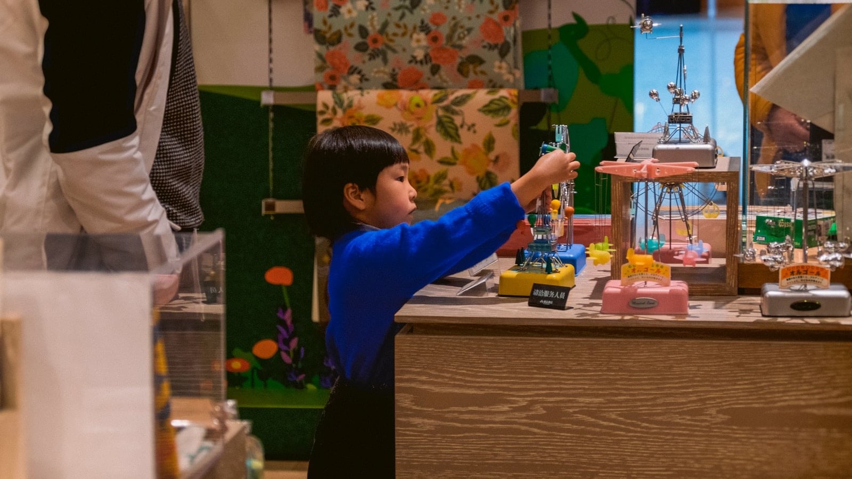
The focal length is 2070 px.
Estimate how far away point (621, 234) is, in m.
2.865
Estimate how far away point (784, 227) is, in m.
2.831
